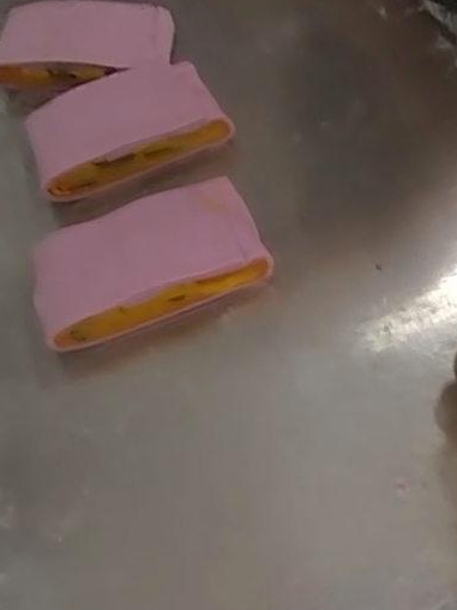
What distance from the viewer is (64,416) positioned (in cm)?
31.1

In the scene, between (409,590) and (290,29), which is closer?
(409,590)

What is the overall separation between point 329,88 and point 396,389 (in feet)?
0.67

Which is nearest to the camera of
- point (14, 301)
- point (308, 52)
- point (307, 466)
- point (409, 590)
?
point (409, 590)

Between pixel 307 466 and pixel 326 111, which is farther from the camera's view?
pixel 326 111

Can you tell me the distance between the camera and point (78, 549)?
27.5cm

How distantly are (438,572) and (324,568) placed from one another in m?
0.04

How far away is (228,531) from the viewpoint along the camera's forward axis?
0.28 meters

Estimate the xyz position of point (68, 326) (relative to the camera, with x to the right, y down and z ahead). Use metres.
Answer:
(-0.071, 0.010, 0.309)

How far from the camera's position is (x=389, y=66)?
0.42 meters

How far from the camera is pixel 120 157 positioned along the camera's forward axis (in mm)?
369

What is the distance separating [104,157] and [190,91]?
0.07 meters

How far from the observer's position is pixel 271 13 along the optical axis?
469 millimetres

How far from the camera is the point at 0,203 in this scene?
1.248 feet

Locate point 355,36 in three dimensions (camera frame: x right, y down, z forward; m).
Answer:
(0.083, -0.174, 0.446)

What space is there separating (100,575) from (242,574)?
5.6 cm

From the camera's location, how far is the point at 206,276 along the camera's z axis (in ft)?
1.05

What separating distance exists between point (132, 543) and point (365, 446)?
10.6cm

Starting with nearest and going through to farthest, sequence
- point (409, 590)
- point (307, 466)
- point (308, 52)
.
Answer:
point (409, 590), point (307, 466), point (308, 52)

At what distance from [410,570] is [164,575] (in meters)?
0.10

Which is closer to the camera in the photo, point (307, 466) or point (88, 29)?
point (307, 466)

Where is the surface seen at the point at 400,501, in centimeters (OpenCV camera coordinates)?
(7.1, 8.1, 27.7)

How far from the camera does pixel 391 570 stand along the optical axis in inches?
10.34
